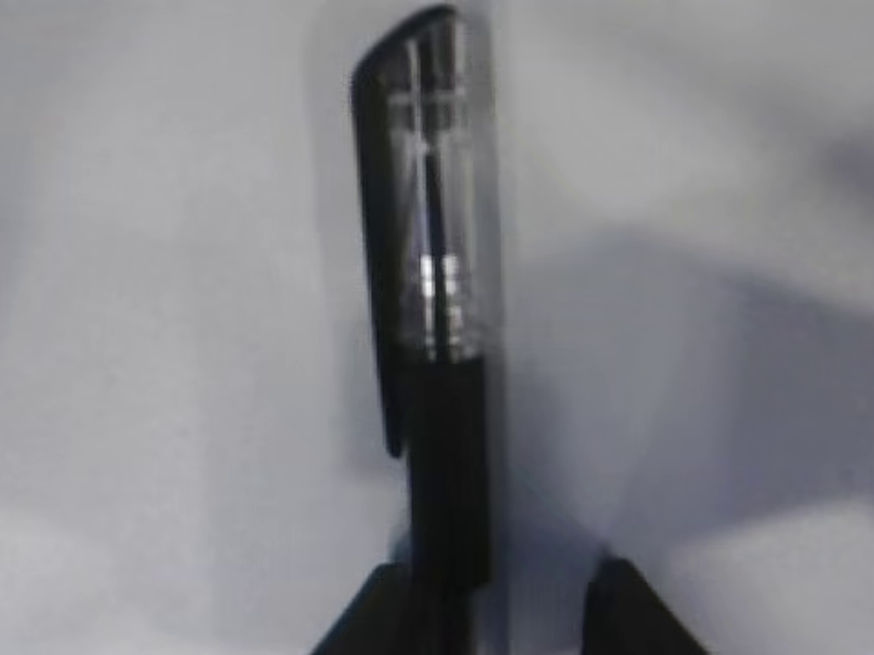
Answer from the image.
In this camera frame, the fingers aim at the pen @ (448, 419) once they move up.
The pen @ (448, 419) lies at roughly 10.6 cm from the camera.
